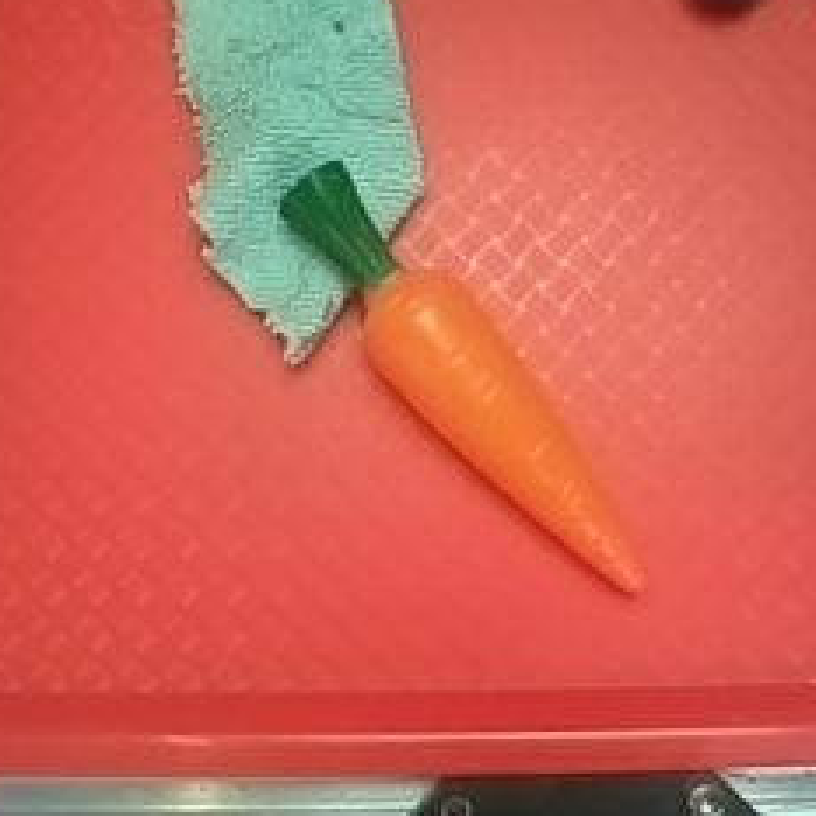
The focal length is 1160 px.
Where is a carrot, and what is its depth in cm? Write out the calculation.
Position in the image: (499, 404)
Opposite edges: (297, 181), (638, 589)
Span in pixels = √((638 - 297)² + (589 - 181)²) = 532 px
Real span ≈ 12.8 cm
Depth = focal length · real span / span in pixels = 1160 · 12.8 / 532 = 27.9 cm
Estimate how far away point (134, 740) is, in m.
0.28
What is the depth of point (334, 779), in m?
0.28
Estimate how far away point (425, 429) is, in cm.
29.4
